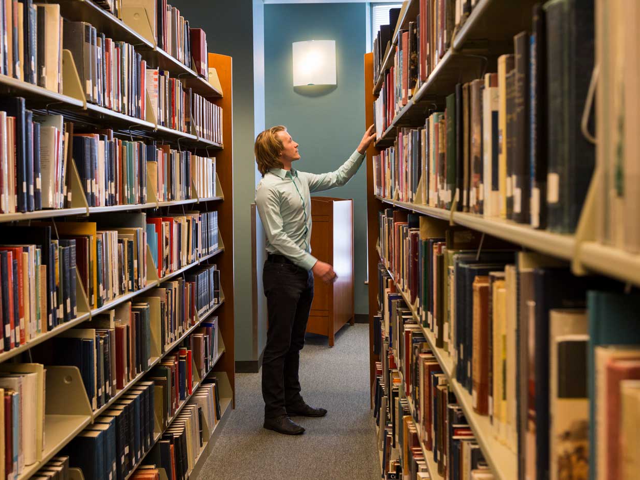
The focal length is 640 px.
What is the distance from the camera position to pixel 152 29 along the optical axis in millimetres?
2614

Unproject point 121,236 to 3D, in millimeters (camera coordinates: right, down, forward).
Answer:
(-748, -12, 2414)

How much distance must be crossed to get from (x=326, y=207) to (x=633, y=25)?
16.3 feet

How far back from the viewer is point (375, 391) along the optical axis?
3820mm

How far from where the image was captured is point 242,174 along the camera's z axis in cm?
494

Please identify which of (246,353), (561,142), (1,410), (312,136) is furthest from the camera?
(312,136)

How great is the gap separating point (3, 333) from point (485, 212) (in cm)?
113

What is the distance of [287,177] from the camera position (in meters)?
3.59

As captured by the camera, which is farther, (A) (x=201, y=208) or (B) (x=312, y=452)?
(A) (x=201, y=208)

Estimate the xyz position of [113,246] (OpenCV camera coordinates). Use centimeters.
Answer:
(-72, 2, 224)

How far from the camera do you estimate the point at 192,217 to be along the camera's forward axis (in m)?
3.32

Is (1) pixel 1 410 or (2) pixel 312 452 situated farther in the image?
(2) pixel 312 452

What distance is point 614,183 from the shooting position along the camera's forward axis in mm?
556

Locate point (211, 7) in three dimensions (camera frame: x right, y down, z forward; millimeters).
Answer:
(-837, -1789, 4932)

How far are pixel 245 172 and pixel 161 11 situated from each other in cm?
220

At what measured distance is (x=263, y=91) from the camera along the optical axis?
565 centimetres

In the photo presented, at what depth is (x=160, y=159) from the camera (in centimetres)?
278

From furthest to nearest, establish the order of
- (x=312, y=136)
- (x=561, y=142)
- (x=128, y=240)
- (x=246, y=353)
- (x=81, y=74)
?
(x=312, y=136)
(x=246, y=353)
(x=128, y=240)
(x=81, y=74)
(x=561, y=142)

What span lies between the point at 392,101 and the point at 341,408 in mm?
2035

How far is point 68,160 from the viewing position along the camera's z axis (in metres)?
1.89

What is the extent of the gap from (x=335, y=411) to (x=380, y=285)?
87 cm

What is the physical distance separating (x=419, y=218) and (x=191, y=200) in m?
1.46

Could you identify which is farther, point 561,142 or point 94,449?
point 94,449
